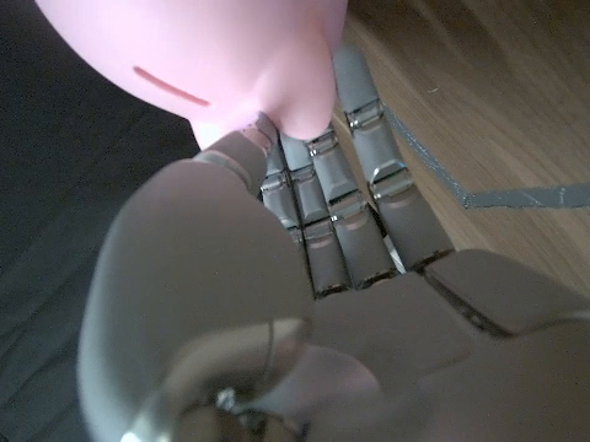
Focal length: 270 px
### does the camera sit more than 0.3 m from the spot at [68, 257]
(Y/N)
Y

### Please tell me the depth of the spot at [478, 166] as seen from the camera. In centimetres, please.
Close to 21 cm.

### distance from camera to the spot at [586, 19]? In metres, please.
The camera is 0.11 m from the spot at [586, 19].

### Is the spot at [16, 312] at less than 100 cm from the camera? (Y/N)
Y

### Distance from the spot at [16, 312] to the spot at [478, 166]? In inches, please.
It's about 30 in.

